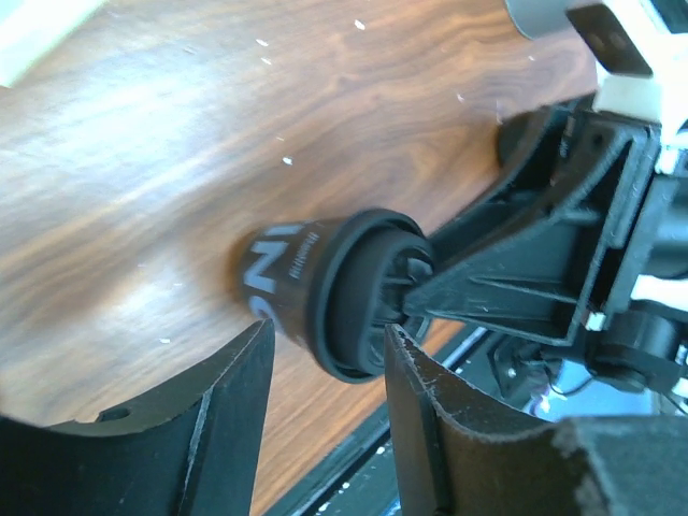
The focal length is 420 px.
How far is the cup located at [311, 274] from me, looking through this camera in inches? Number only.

7.4

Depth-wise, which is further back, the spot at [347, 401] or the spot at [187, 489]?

spot at [347, 401]

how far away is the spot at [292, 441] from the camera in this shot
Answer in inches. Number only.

12.2

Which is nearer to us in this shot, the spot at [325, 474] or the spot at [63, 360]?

spot at [63, 360]

